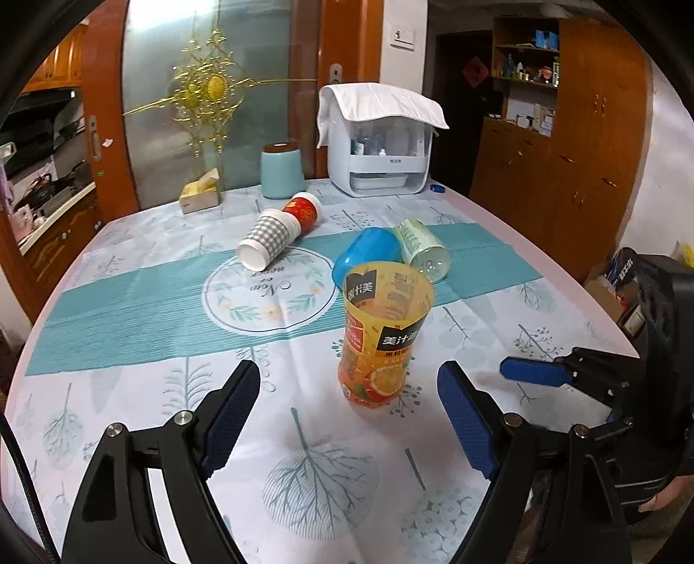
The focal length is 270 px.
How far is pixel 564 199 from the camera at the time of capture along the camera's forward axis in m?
1.265

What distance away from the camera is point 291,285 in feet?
1.243

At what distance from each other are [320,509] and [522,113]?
262.6 centimetres

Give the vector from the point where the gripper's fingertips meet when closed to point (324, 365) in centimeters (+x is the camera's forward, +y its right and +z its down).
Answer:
(14.7, -2.2, 4.1)

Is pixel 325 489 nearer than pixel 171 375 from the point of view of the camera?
Yes

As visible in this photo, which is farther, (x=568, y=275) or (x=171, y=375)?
(x=568, y=275)

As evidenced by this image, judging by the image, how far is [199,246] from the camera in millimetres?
459

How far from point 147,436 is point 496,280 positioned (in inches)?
19.21

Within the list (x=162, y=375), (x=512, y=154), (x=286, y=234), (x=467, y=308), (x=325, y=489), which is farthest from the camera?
(x=512, y=154)

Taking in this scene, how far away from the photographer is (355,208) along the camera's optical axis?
604 mm

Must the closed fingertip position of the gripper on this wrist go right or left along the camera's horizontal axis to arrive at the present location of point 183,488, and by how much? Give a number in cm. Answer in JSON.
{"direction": "left", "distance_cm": 4.1}

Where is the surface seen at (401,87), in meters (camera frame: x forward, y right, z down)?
(0.663, 0.184, -0.675)

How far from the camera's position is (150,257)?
1.399ft

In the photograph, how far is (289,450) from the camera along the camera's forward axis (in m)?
0.203

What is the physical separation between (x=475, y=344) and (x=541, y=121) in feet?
6.892

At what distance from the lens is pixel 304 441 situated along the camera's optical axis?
212mm

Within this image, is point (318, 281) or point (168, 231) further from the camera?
point (168, 231)

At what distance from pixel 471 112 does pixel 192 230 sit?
110.17 inches

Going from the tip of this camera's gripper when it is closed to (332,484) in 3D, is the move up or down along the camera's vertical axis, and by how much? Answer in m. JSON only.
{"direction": "down", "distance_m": 0.124}

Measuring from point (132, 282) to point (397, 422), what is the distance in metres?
0.477

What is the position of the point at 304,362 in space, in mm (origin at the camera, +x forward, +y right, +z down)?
(280, -44, 73)

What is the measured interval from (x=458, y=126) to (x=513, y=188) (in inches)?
37.40

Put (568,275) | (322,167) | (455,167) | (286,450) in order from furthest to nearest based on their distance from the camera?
(455,167), (322,167), (568,275), (286,450)

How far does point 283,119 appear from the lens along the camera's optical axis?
679 millimetres

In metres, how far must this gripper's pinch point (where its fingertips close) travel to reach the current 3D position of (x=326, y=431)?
0.129

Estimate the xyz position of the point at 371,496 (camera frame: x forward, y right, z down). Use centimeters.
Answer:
(17.4, 2.2, 16.7)

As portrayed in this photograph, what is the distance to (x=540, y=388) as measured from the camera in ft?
0.813
